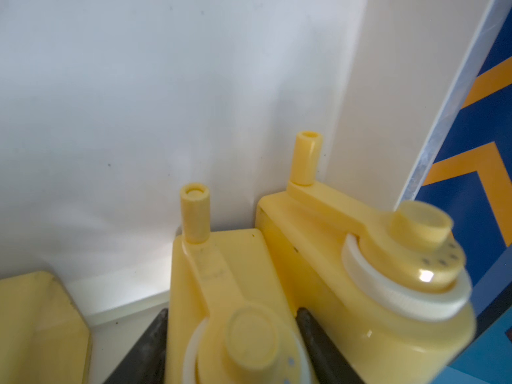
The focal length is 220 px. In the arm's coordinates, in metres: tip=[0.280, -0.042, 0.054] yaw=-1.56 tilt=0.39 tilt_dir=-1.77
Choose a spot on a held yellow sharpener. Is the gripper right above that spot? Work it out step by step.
Held yellow sharpener: at (226, 285)
Where the gripper would land: (209, 250)
Gap right in the image ≈ -0.005 m (measured in the arm's xy plane; from this camera angle, the point appears right of the landing spot)
Gap up in the image ≈ 0.028 m (measured in the arm's xy plane; from this camera angle, the point appears below the landing spot)
Image right, in the arm's axes = (cos(yaw), sin(yaw)) = (cos(-1.56), sin(-1.56)) = (0.011, -1.000)
Image up, in the arm's axes = (-sin(yaw), cos(yaw)) = (1.000, 0.011)
Move = gap right · image right + gap up · image up = -0.005 · (0.011, -1.000) + 0.028 · (1.000, 0.011) = (0.028, 0.005) m
Goal = tip + move = (0.280, -0.042) + (0.028, 0.005) = (0.308, -0.037) m
Distance to move = √(0.028² + 0.005²) = 0.028 m
Lined up (within 0.02 m)? 0.028 ≥ 0.02, so no
